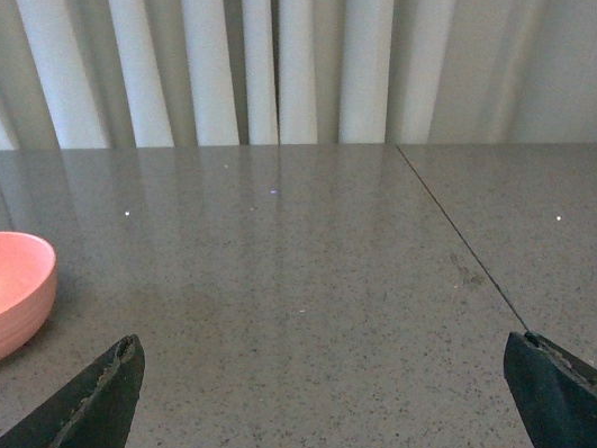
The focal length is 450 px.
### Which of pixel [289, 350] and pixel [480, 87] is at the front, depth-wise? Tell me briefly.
Looks like pixel [289, 350].

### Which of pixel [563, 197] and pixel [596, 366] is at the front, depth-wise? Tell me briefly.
Looks like pixel [596, 366].

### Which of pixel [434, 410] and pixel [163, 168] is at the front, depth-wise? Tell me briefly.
Looks like pixel [434, 410].

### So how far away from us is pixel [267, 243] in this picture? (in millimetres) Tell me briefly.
Looks like 450 mm.

